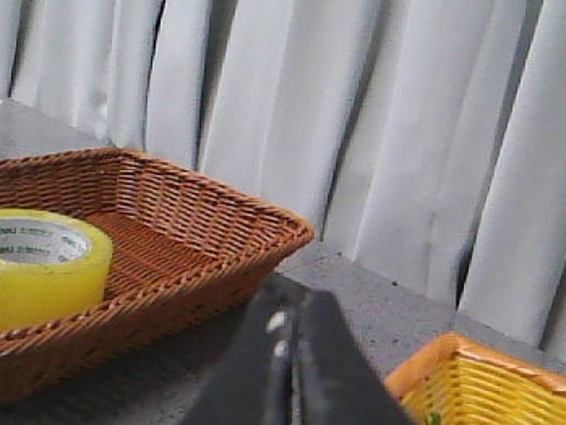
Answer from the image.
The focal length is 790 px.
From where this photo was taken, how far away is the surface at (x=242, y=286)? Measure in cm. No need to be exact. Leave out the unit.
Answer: 61
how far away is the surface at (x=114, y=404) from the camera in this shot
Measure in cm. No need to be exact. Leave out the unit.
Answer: 49
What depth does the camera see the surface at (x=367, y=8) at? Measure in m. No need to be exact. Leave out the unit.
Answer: 0.75
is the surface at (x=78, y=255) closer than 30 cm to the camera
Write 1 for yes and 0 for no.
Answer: 0
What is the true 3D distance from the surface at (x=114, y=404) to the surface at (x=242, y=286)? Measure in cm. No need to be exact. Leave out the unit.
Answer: 15
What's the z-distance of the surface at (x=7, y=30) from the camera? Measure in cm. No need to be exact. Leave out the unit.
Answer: 107
